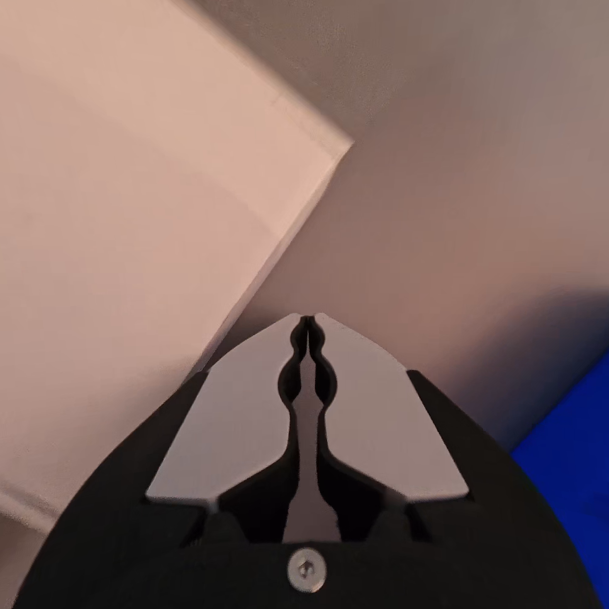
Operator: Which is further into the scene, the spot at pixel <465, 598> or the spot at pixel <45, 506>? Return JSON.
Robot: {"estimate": "spot at pixel <45, 506>"}
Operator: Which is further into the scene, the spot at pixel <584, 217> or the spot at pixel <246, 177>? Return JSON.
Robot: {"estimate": "spot at pixel <584, 217>"}
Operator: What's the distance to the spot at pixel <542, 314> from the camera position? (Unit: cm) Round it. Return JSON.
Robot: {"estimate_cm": 19}
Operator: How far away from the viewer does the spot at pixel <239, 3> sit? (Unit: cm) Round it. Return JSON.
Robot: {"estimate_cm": 16}
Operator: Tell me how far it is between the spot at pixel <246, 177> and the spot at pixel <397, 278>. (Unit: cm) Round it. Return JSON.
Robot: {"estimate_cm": 10}
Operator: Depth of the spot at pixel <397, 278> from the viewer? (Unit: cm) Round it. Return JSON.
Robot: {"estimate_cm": 17}
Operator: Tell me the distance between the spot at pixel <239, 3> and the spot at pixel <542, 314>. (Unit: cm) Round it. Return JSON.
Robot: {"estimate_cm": 21}
